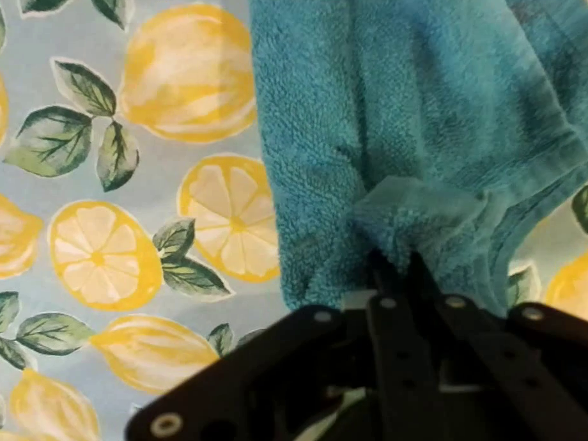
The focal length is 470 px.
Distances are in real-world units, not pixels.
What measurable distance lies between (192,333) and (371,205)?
200 millimetres

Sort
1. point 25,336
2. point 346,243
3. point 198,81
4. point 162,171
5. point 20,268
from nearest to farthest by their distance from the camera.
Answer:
1. point 346,243
2. point 198,81
3. point 162,171
4. point 20,268
5. point 25,336

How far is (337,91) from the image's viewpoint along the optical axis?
0.602 feet

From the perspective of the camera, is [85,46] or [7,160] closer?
[85,46]

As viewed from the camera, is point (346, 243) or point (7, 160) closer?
point (346, 243)

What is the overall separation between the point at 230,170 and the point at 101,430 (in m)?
0.25

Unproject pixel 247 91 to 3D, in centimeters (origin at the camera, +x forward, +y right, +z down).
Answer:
(24.5, -2.4, -6.7)

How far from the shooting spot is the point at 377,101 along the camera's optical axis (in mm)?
187

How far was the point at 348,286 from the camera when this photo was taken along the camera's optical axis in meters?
0.17

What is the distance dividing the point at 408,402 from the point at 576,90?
19.8 cm

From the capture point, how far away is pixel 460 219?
0.16 meters

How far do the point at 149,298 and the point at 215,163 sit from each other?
109 millimetres

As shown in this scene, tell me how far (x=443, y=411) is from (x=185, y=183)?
220 millimetres

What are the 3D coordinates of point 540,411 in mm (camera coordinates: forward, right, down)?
(77, 42, 32)

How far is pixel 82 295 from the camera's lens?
321 millimetres

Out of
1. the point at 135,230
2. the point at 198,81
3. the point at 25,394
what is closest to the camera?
the point at 198,81

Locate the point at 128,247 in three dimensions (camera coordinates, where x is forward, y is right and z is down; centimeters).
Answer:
(29.9, -10.3, 1.7)

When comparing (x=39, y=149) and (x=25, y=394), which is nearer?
(x=39, y=149)

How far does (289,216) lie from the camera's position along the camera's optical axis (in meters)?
0.18

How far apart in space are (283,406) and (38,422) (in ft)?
1.19

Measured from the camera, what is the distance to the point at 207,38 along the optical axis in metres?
0.24

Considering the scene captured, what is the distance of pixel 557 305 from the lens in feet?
0.87

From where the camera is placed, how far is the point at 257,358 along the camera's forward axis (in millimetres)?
103
